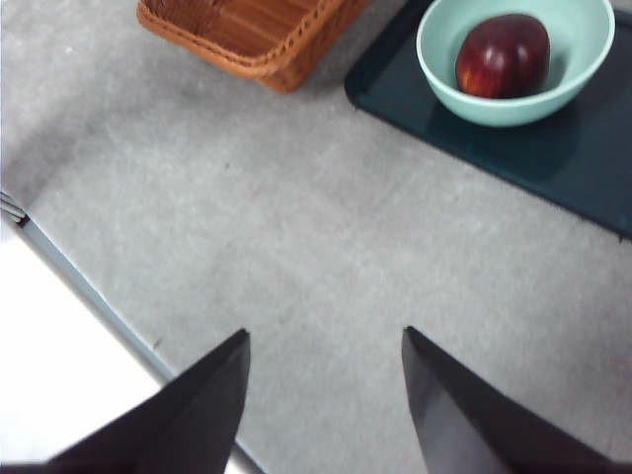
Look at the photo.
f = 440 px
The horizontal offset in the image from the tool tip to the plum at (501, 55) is 11.5 centimetres to the right.
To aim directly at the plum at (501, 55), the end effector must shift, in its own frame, up.
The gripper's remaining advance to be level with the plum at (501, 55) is 21.1 centimetres.
